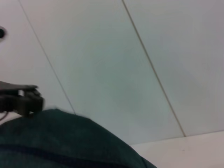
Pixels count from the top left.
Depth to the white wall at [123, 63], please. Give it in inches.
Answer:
around 22.4 in
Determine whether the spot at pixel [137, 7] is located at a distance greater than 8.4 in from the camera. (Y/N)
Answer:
Y
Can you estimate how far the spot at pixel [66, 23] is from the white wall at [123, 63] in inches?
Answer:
around 8.4 in
